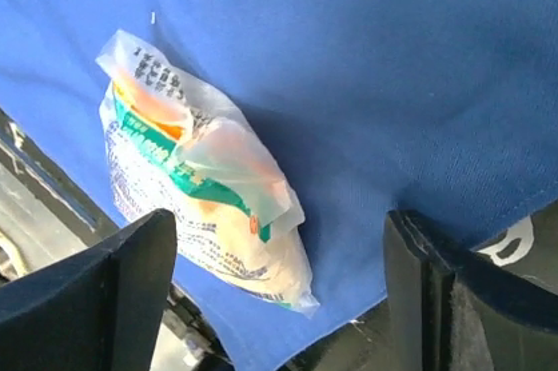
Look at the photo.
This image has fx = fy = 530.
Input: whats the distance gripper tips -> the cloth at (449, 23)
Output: The fingertips are 7.3 cm from the cloth at (449, 23).
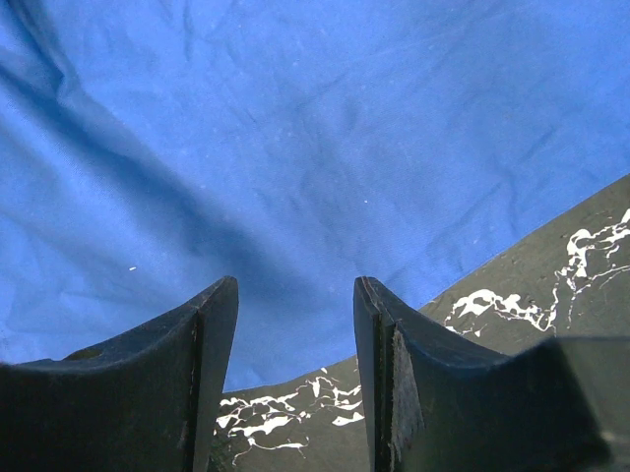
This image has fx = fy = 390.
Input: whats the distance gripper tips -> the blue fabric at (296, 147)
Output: The fingertips are 11.1 cm from the blue fabric at (296, 147).
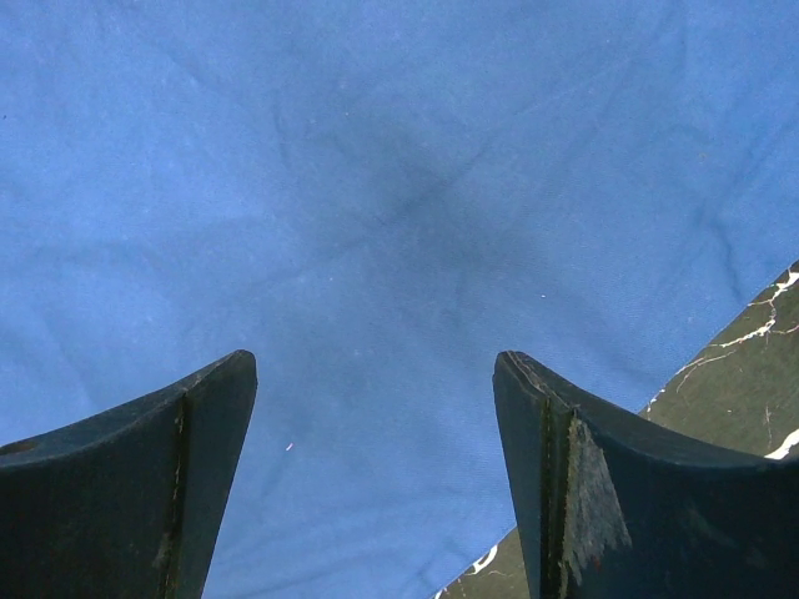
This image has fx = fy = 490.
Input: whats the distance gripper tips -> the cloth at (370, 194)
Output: The fingertips are 10.5 cm from the cloth at (370, 194).
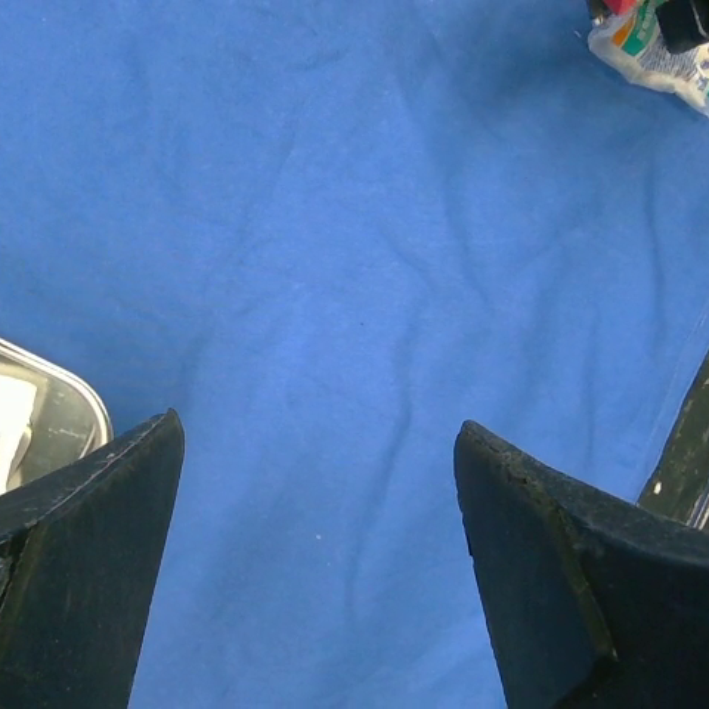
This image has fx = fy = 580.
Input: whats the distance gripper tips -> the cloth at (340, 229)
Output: The fingertips are 17.0 cm from the cloth at (340, 229).
